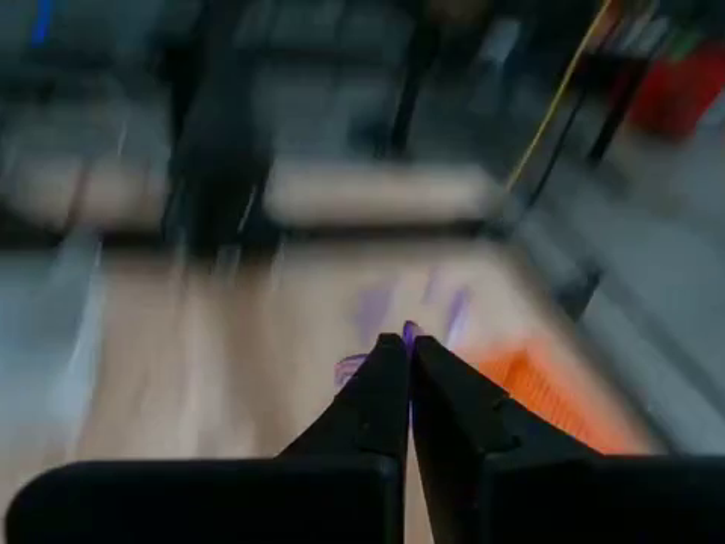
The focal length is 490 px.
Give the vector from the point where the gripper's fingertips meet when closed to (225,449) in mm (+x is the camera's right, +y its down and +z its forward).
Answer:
(-117, 119, 269)

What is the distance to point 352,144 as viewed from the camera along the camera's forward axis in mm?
2670

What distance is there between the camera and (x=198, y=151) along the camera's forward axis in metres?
0.462

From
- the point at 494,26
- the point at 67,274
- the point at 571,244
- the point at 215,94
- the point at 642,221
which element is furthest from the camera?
the point at 642,221

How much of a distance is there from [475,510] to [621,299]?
2.235 metres

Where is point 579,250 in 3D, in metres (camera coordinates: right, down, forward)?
(1.010, -0.102, 2.262)

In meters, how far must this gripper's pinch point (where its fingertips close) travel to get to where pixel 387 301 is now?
0.429

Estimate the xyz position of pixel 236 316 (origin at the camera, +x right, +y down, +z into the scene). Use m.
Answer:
(-0.124, 0.044, 0.485)

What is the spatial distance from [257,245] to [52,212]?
23.1 centimetres

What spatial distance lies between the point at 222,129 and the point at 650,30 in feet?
8.955

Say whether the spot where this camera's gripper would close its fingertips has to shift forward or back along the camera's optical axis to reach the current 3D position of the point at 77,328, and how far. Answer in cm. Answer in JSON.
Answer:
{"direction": "forward", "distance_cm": 25.3}

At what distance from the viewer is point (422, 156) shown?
2709 millimetres

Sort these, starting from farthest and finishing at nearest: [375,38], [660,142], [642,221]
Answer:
[660,142] > [375,38] > [642,221]

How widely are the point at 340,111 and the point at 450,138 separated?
691 mm

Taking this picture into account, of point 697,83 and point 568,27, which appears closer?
point 568,27

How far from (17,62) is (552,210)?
2303mm

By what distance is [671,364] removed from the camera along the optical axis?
176.9 cm

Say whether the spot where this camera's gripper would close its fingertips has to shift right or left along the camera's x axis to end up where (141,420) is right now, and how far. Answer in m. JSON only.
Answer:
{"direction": "left", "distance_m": 0.185}

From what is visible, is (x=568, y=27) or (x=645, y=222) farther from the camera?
(x=645, y=222)

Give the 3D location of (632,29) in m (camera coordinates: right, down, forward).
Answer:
(1.331, -1.196, 2.376)

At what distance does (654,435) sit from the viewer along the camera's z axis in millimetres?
451

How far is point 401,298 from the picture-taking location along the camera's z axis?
21.49 inches

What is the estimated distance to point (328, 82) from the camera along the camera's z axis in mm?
3291

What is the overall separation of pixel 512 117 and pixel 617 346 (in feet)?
6.883

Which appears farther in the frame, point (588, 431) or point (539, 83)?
point (539, 83)

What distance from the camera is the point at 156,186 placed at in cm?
62.3

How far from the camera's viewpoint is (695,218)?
8.961ft
